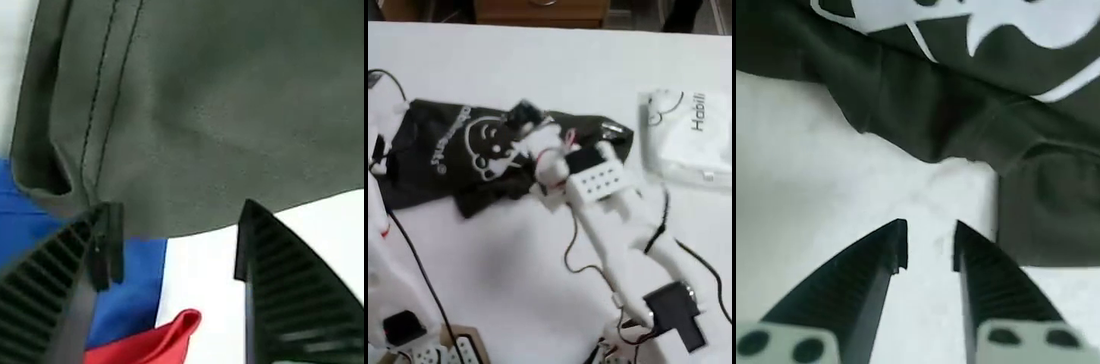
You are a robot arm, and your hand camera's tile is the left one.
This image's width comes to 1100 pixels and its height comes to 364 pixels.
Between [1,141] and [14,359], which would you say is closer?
[14,359]

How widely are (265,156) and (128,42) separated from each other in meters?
0.057

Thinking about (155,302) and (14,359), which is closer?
(14,359)

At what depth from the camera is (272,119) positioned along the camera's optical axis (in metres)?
0.167

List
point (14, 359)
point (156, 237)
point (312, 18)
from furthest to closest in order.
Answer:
1. point (156, 237)
2. point (312, 18)
3. point (14, 359)

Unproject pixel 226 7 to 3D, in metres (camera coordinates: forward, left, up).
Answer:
(0.149, -0.013, 0.049)

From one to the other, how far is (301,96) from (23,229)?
0.317 ft

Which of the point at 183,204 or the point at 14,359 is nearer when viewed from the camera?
the point at 14,359

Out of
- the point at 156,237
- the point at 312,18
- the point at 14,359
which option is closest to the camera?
the point at 14,359

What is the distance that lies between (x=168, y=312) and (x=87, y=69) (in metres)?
0.097

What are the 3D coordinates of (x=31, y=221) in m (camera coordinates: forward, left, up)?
(0.174, 0.049, -0.013)

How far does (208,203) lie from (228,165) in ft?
0.048

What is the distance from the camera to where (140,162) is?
0.169m

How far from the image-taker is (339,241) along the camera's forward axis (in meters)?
0.194

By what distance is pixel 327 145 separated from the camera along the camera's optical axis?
6.87 inches

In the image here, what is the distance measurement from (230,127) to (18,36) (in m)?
0.069

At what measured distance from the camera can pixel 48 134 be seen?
6.37 inches

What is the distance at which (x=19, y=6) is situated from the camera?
0.479 ft

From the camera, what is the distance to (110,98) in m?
0.157

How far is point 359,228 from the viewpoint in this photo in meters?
0.192

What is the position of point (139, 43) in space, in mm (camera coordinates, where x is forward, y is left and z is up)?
(151, 12, 39)

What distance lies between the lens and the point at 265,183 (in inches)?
7.04
